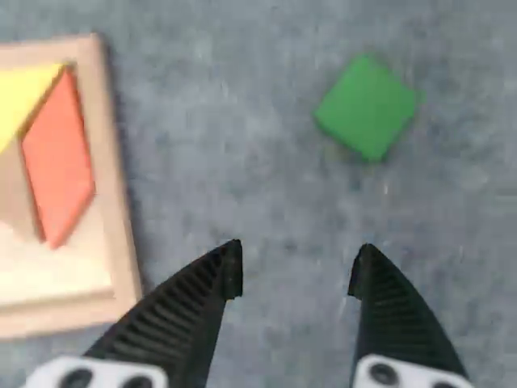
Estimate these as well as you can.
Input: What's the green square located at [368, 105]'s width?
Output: About 3.6 centimeters
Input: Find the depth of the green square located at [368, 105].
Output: About 16.0 centimeters
